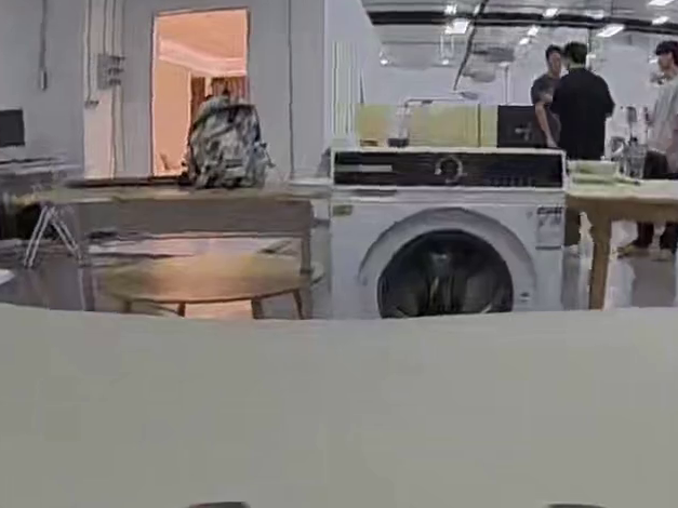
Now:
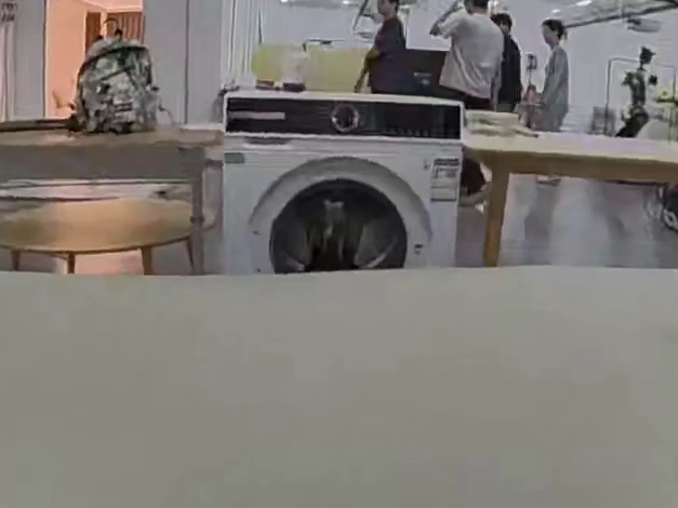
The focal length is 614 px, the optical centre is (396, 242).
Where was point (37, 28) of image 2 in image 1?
[143, 92]
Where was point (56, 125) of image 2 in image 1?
[167, 182]
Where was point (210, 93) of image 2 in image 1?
[315, 151]
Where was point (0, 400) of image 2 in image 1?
[116, 425]
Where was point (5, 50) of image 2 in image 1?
[113, 112]
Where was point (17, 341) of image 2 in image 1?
[134, 374]
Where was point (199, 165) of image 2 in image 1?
[307, 223]
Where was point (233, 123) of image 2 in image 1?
[339, 177]
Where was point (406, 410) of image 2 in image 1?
[513, 439]
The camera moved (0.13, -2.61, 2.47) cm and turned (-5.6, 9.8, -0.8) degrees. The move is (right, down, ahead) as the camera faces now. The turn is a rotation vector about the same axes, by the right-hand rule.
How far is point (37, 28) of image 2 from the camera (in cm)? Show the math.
Match in image 1: (143, 92)
Lens distortion: too large to triangulate
Depth by eye ≈ 547.0 cm
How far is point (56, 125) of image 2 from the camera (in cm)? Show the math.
Match in image 1: (167, 182)
Lens distortion: too large to triangulate
Depth by eye ≈ 168.0 cm
